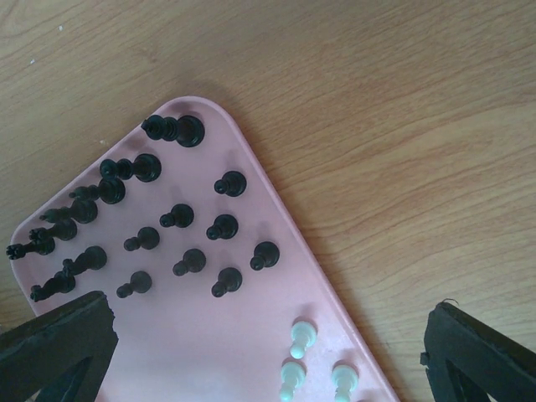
Q: Say whether the white pawn at (x=302, y=332) is left of the gripper. Yes or no?
A: No.
Q: sideways offset the pink tray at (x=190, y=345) vs gripper
Use a full sentence.
A: Centering the tool tip on the pink tray calls for a sideways translation of 5.8 cm to the left.
Q: How far does the hand have to reach forward to get level with the white pawn at (x=302, y=332)? Use a full sentence.
A: Along where the gripper points, the separation between its tips and the white pawn at (x=302, y=332) is 7.2 cm.
Q: How far must the jaws travel forward to reach the level of the pink tray? Use a full sentence.
A: Depth-wise, along the approach, the pink tray lies in front of the fingers by 9.0 cm.
